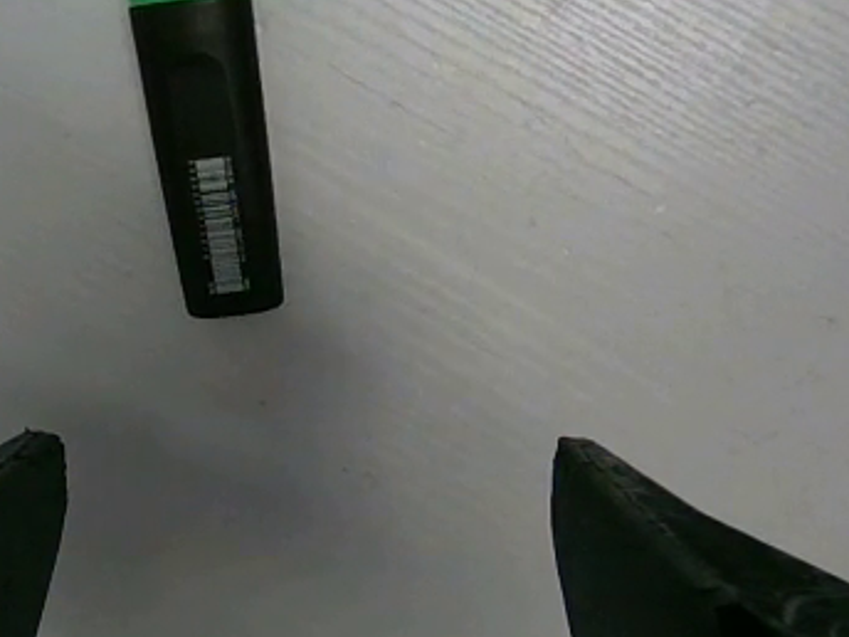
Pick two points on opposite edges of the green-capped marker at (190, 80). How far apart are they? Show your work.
Actual size ≈ 2.6 cm
Opposite edges: (143, 87), (258, 71)
Apparent size = √((258 - 143)² + (87 - 71)²) = 116 px
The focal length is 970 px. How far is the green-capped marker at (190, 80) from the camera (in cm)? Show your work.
Depth = focal length × actual size / apparent size = 970 × 2.6 / 116 = 21.7 cm
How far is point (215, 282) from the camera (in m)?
0.231
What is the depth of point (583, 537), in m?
0.129
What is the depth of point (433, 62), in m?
0.229
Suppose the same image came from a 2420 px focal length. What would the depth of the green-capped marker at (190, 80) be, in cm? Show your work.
Depth = focal length × actual size / apparent size = 2420 × 2.6 / 116 = 54.2 cm
